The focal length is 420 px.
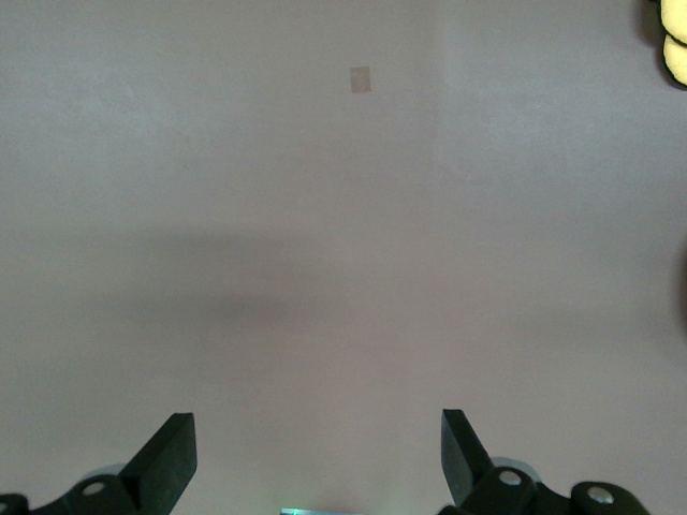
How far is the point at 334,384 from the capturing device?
1.965 ft

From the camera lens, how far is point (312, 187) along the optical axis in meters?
0.539

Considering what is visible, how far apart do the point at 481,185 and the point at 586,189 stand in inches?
5.16

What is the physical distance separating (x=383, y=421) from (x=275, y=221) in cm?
32.7

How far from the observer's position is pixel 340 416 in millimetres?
610

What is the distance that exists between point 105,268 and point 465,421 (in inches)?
23.06

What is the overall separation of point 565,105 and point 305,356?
18.36 inches

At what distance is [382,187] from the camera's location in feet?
1.748

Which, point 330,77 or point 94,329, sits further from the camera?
point 94,329

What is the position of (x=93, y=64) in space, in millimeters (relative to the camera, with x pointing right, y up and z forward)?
(-320, 250, 521)

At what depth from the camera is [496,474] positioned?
0.106 meters

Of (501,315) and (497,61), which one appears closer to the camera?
(497,61)

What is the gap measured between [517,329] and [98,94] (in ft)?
2.075

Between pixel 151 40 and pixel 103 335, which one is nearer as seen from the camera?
pixel 151 40

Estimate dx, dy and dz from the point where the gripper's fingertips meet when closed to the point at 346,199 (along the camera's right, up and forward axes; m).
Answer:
(0.009, 0.144, 0.375)

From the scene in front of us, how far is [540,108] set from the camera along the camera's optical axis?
50.0cm

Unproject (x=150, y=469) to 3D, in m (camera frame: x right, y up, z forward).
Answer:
(-0.055, -0.059, 0.117)

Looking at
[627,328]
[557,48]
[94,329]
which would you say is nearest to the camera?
[557,48]

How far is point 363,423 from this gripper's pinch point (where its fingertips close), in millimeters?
479

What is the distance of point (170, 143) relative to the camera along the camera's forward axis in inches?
21.17

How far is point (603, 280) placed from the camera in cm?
54.1

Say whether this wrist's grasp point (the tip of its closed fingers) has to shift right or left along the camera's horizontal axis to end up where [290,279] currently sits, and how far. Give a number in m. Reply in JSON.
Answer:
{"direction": "left", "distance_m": 0.067}

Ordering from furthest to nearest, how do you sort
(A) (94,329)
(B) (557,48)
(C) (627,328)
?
(A) (94,329) → (C) (627,328) → (B) (557,48)

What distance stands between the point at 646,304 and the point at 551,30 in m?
0.368

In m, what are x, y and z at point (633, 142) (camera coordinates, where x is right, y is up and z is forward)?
(0.350, 0.146, 0.502)

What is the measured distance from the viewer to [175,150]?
539 millimetres

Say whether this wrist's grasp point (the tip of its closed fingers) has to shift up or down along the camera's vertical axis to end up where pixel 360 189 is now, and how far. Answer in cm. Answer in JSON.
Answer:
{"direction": "up", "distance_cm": 15.6}
